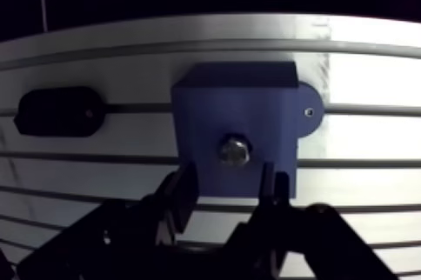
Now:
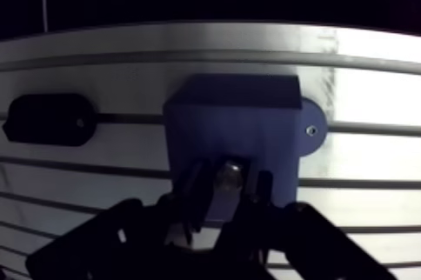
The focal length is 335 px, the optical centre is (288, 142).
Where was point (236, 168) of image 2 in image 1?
[239, 144]
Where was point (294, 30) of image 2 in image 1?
[290, 19]
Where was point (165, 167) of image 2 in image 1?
[174, 153]
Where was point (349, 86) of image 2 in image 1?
[343, 70]
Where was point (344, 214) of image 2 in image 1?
[342, 193]
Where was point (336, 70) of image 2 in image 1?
[330, 55]
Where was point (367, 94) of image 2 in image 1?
[360, 77]
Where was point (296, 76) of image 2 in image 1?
[293, 62]
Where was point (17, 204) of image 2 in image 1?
[27, 198]
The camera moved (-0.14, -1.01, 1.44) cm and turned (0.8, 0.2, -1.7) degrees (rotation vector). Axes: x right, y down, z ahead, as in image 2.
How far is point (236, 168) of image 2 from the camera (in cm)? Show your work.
In image 1: (239, 144)
Lens distortion: small
With the camera's turn undone = (239, 144) rotated by (-0.8, -0.2, 1.7) degrees = (238, 147)
Parallax in y = 147 - 168 = -21 px
Pixels from centre = 147 - 142 = 5 px
Depth = (focal length · move down - pixels from centre · move ahead) / parallax = (335 · (-1.01) - 5 · 1.44) / (-21) = (-338.35 - 7.2) / (-21) = -345.55 / (-21) = 16.5 cm
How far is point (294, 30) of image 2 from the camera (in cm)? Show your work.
In image 1: (290, 19)
Lens distortion: too large to triangulate
Depth by eye ≈ 21.7 cm
